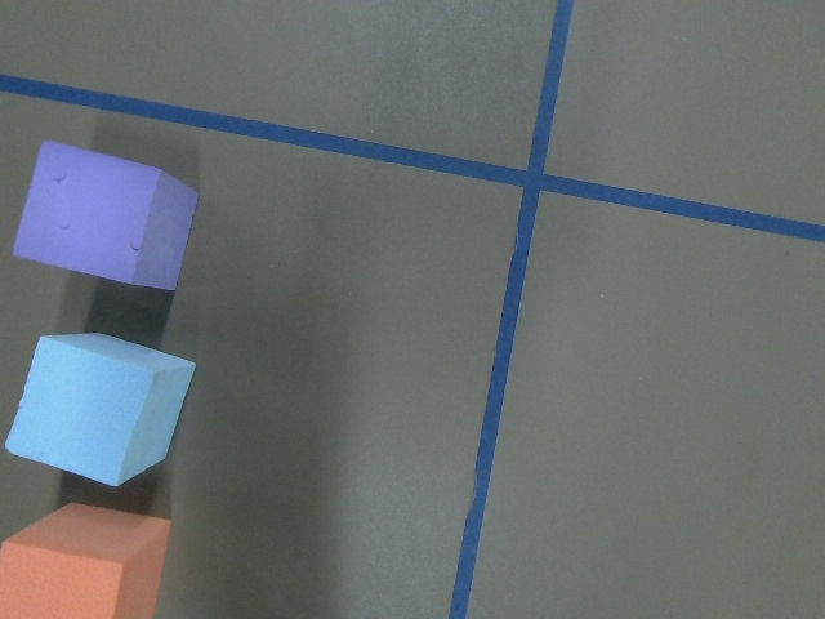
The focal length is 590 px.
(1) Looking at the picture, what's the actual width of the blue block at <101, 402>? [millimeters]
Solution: about 81 mm
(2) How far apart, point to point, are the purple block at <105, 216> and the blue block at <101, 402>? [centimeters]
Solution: about 9.3 cm
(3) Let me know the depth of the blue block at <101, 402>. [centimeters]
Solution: about 29.2 cm
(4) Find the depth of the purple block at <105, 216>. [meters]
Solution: about 0.298 m
